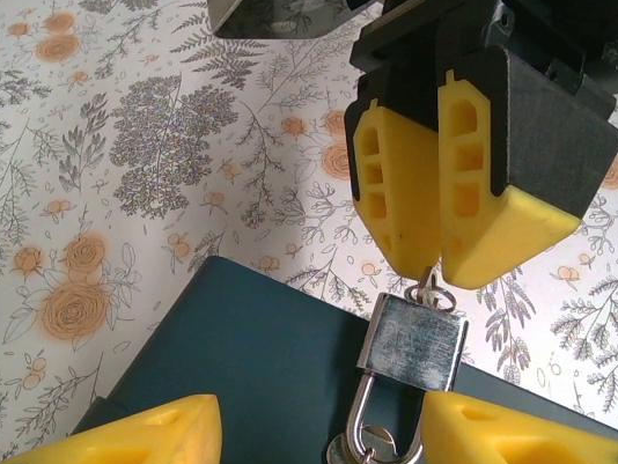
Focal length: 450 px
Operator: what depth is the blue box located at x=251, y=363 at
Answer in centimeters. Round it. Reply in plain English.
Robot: About 15 centimeters from the camera.
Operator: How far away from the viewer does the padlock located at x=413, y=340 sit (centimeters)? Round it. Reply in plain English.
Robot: That's 13 centimeters.
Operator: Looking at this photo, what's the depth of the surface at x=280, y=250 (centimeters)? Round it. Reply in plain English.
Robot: 31 centimeters from the camera.
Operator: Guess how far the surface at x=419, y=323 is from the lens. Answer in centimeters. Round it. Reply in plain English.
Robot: It's about 14 centimeters away.
